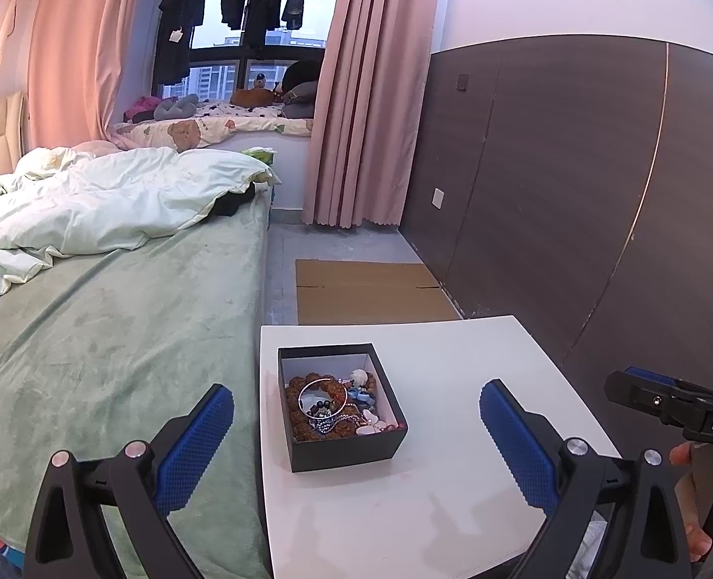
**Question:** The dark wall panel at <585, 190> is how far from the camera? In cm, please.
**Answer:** ~67.9 cm

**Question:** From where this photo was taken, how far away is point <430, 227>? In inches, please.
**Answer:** ~64.1 in

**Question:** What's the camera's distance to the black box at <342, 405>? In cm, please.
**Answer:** ~30.3 cm

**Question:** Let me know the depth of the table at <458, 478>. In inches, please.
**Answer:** ~10.8 in

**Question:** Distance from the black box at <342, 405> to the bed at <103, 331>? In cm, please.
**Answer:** ~37.6 cm

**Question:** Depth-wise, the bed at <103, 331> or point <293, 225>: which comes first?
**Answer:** the bed at <103, 331>

